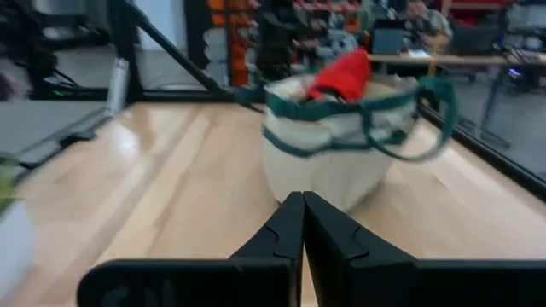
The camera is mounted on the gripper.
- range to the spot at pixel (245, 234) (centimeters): 28.9
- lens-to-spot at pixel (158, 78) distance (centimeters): 73.3
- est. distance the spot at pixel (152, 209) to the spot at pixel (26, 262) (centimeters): 11.5
